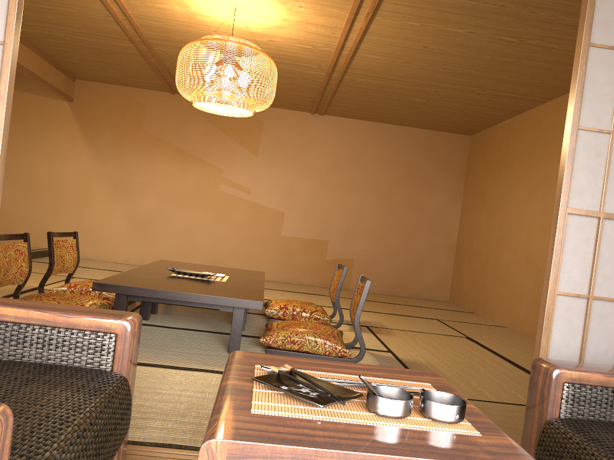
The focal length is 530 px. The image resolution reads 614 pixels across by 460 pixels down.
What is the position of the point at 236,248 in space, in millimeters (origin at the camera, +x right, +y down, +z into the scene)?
(-1019, 111, 7690)

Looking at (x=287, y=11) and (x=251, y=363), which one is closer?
(x=251, y=363)

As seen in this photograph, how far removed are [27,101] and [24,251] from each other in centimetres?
468

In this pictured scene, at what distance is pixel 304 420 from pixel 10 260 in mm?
3278

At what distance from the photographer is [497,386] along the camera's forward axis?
3292mm

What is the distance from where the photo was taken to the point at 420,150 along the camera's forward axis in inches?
309

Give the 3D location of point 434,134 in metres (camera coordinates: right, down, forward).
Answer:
(1.88, -1.57, 7.85)

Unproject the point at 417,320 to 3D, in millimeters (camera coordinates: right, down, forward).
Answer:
(1183, 852, 5687)

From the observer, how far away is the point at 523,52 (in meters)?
4.41

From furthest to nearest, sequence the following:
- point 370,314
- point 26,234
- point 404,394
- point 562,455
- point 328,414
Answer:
point 370,314 > point 26,234 > point 562,455 > point 404,394 > point 328,414

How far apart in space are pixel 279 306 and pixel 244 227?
3.38m

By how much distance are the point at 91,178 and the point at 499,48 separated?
5.64 meters

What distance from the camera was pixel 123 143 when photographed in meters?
7.53

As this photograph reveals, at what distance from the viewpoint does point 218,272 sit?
455 cm

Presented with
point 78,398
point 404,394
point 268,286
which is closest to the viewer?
point 404,394

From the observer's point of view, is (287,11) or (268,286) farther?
(268,286)

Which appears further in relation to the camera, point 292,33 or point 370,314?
point 370,314

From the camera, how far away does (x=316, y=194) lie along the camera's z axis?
7.75 meters

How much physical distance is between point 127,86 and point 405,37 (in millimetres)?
4588

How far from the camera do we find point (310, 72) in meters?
5.72

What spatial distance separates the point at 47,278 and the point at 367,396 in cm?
385

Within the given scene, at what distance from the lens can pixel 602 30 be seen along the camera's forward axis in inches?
122

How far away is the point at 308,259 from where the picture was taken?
25.5ft
